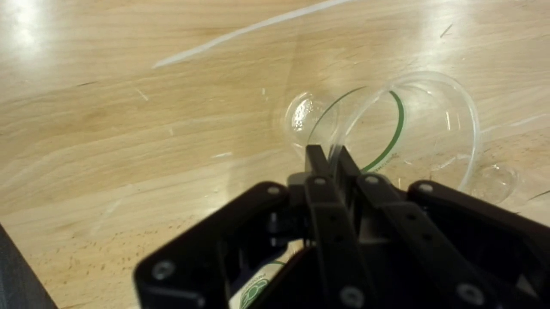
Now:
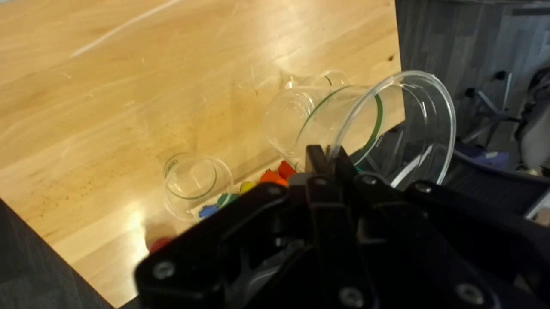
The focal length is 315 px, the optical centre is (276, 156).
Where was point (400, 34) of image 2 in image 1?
out of view
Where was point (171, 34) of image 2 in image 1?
[322, 54]
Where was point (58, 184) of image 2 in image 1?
[94, 247]
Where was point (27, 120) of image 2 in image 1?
[72, 150]
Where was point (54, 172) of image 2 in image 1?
[94, 229]
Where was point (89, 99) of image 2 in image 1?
[166, 136]
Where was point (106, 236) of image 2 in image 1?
out of view
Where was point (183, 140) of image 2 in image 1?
hidden
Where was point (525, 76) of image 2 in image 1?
out of view
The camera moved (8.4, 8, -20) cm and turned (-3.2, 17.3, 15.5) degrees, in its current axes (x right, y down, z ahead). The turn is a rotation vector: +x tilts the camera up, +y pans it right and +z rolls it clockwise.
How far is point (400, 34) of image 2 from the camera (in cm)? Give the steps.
In image 1: out of view, so can't triangulate
Estimated depth ~ 187.0 cm
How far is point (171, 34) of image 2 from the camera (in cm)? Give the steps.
In image 1: (322, 54)
Lens distortion: small
Without the rotation = (322, 54) rotated by (3.2, -17.3, -15.5) degrees = (195, 37)
Disparity in x = 195 - 171 = 24 px
Pixels from centre = 195 - 276 = -81 px
Depth = (focal length * move right - pixels from centre * move ahead) / disparity = (315 * 8.4 - (-81) * (-20)) / 24 = (2646 - 1620) / 24 = 1026 / 24 = 42.8 cm
